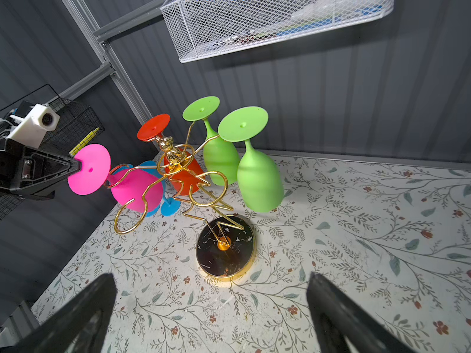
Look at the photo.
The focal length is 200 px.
Operator: Which way, and how far, should the hand shift sideways to be centered on the pink cup? Give it in centimetres. Format: JSON Positive means right.
Robot: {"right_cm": -14.4}
Operator: Is the pink cup still farther away than 60 centimetres along the line the tool tip is pointing? Format: JSON
Robot: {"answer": false}
